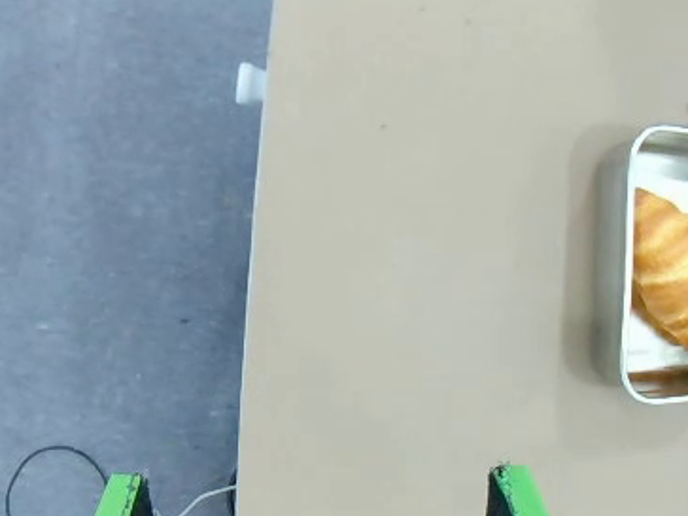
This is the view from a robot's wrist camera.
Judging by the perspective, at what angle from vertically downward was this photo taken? 11 degrees.
